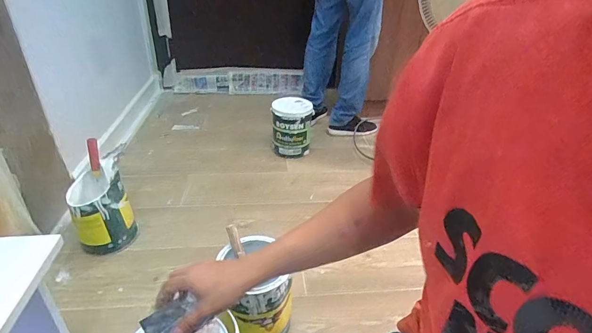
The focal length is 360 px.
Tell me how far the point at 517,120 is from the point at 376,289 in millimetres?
855

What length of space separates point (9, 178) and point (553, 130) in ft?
3.516

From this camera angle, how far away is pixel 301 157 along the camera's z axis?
60.73 inches

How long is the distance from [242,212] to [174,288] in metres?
0.701

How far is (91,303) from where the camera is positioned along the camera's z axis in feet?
2.939

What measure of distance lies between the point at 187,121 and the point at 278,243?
1.472 m

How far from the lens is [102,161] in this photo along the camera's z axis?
975 mm

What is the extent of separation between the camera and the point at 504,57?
21.6cm

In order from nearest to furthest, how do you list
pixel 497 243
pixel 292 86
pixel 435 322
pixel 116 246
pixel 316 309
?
pixel 497 243 < pixel 435 322 < pixel 316 309 < pixel 116 246 < pixel 292 86

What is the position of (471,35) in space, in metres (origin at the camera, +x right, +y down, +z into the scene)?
(0.116, -0.086, 0.235)

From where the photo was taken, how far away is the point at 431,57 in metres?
0.266

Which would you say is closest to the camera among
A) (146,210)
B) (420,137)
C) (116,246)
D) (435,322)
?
(420,137)

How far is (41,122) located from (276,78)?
1.438m

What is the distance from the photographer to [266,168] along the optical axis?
1.465 m

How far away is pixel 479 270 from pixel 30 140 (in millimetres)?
1175

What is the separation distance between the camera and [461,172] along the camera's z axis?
237mm

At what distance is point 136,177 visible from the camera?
4.536 ft

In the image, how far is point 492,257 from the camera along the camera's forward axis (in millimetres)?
220

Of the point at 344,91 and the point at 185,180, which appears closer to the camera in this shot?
the point at 185,180

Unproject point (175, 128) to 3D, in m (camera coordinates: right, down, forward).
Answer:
(-0.587, -0.187, 1.737)

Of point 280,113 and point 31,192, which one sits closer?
point 31,192

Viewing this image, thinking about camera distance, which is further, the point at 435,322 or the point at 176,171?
the point at 176,171

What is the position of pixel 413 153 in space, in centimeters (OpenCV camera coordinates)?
(9.4, -1.1, 28.4)
